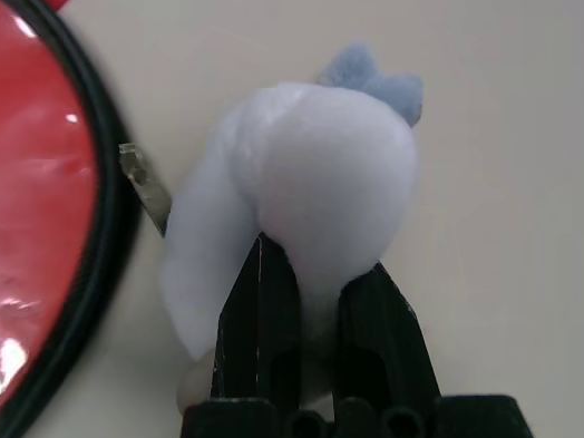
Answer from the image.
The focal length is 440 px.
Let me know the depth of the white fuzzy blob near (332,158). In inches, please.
4.3in
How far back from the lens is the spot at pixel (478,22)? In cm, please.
18.4cm
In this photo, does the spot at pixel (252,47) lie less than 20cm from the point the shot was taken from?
yes
